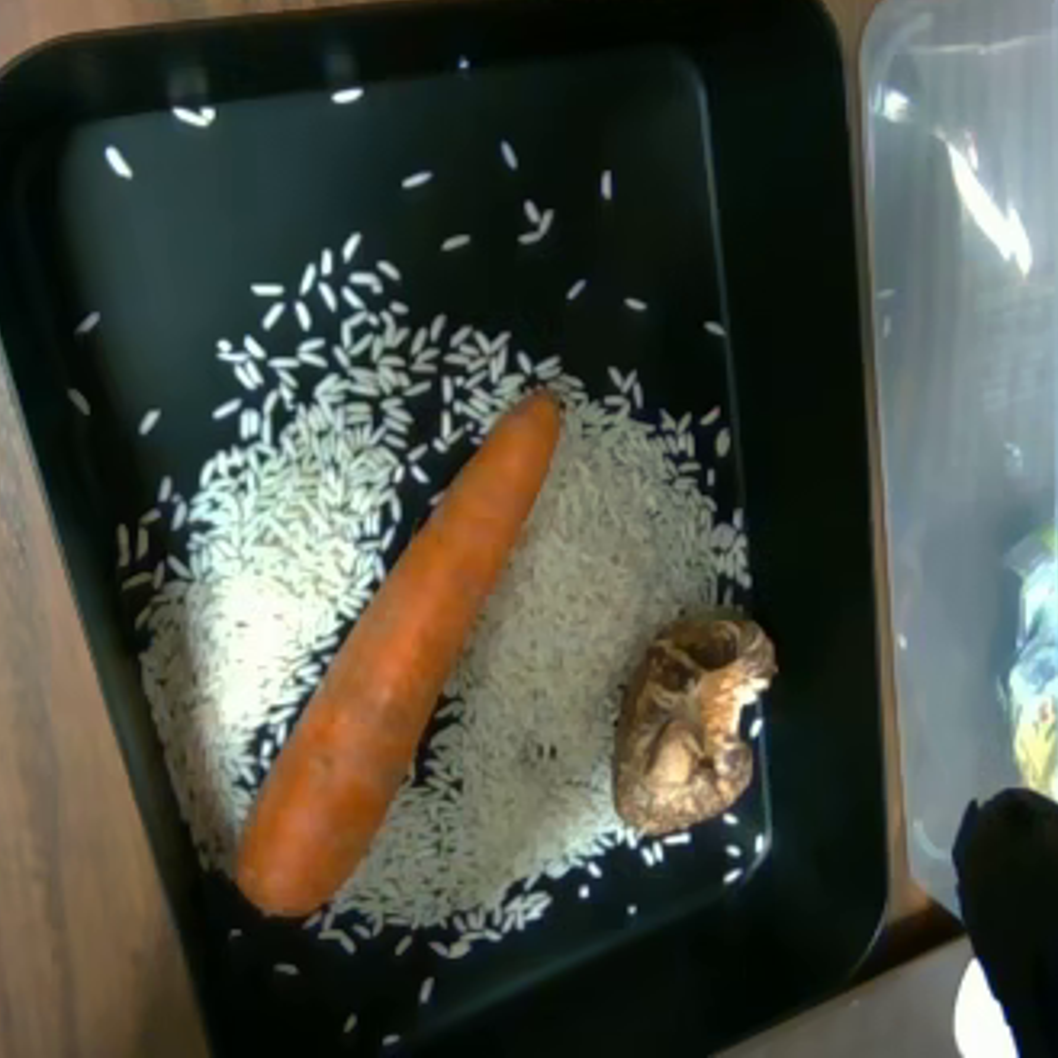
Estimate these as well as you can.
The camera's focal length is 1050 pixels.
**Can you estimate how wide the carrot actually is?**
About 24 mm.

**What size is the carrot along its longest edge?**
About 134 mm.

